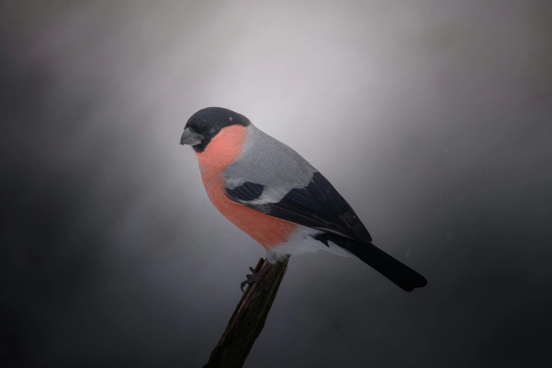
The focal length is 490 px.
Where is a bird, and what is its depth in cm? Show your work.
Location: (279, 195)
Edges: (185, 125), (410, 291)
Size in pixels = √((410 - 185)² + (291 - 125)²) = 280 px
True size ≈ 14.5 cm
Depth = focal length · true size / size in pixels = 490 · 14.5 / 280 = 25.4 cm
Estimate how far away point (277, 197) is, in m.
0.246
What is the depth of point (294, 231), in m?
0.253
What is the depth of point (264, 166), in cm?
25.3
